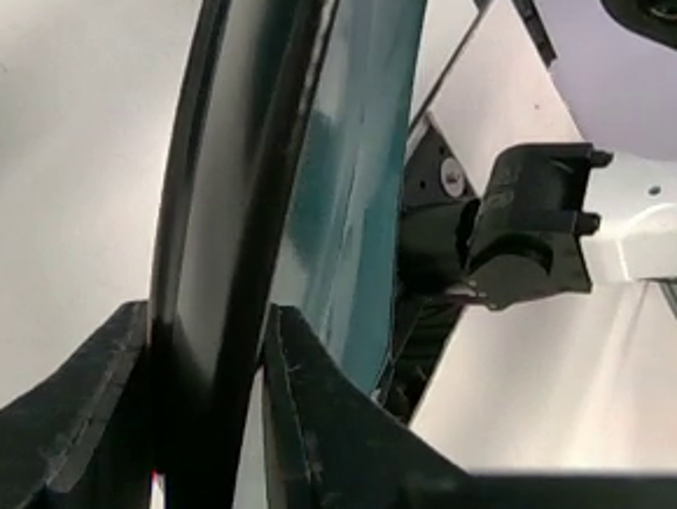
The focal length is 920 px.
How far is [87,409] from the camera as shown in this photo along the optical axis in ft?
0.312

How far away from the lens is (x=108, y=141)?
45.8cm

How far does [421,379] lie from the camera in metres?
0.650

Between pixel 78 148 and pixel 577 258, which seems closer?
pixel 78 148

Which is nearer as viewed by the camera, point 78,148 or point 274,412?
point 274,412

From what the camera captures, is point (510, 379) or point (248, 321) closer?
point (248, 321)

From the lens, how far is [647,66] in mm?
803

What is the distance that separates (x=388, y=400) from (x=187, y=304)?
51.9cm

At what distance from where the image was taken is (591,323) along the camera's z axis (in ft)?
2.823

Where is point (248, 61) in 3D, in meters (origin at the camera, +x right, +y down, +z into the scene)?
(-0.010, -0.022, 0.105)

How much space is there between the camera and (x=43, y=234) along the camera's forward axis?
0.424 m

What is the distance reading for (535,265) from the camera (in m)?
0.533

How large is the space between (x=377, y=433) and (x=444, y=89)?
634 mm

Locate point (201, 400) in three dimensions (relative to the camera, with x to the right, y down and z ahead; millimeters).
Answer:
(-17, 18, 112)

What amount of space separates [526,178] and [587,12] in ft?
1.046

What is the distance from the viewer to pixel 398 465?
0.270 ft

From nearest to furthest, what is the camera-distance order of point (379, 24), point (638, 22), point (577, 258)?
point (379, 24) < point (638, 22) < point (577, 258)

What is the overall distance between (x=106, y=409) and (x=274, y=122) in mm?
37

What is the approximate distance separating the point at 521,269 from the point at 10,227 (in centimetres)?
28.7

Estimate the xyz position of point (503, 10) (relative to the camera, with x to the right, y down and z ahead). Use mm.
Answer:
(140, -209, 791)

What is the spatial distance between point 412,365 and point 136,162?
0.863 feet

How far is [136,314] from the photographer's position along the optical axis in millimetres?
135

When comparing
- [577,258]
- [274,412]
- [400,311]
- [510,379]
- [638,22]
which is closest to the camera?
[274,412]
